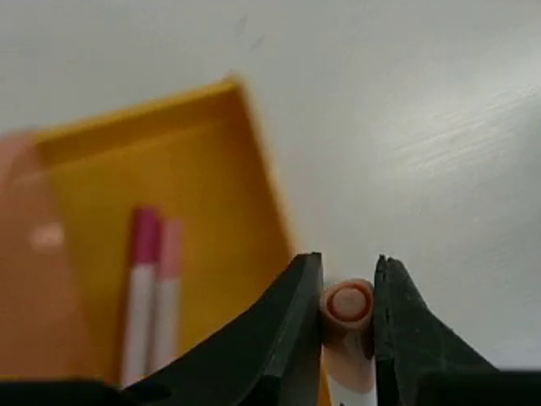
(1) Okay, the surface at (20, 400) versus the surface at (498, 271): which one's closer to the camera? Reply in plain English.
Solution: Of the surface at (20, 400) and the surface at (498, 271), nearest the camera position is the surface at (20, 400).
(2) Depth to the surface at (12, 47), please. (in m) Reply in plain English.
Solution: Relative to the camera, the surface at (12, 47) sits at a depth of 0.452 m.
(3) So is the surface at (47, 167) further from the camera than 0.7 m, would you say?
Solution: no
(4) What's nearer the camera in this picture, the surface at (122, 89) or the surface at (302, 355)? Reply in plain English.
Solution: In the comparison between the surface at (122, 89) and the surface at (302, 355), the closer to the camera is the surface at (302, 355).
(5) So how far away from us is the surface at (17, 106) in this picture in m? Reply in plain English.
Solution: The estimated depth of the surface at (17, 106) from the camera is 0.453 m.
